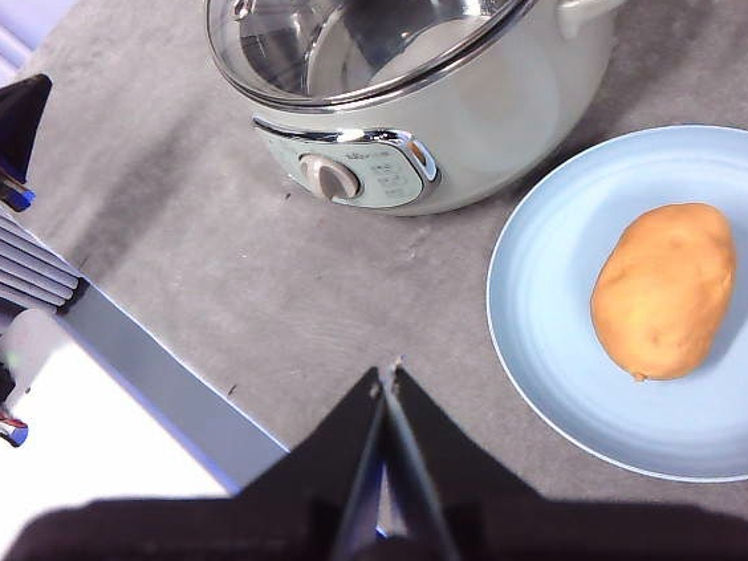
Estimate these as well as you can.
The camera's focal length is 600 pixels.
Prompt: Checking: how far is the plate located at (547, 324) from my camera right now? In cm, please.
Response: 35.8 centimeters

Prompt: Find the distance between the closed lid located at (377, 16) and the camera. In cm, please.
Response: 46.1 centimeters

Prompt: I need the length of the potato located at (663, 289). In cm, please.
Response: 9.3 centimeters

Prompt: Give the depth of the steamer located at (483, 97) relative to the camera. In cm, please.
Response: 31.6 centimeters

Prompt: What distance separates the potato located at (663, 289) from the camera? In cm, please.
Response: 28.7 centimeters

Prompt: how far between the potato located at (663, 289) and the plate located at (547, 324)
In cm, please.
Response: 8.3 centimeters

